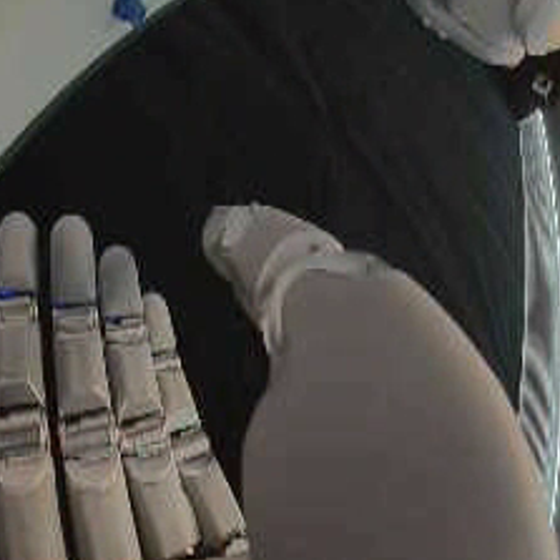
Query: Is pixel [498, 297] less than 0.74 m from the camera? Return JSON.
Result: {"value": false}
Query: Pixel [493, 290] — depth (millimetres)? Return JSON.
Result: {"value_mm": 1274}
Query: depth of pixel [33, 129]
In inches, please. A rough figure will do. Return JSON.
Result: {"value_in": 8}
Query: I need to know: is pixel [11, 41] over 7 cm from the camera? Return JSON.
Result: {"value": true}
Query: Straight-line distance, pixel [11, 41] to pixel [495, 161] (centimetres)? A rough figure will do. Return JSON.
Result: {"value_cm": 211}
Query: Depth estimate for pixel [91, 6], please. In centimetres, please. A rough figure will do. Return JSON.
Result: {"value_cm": 19}
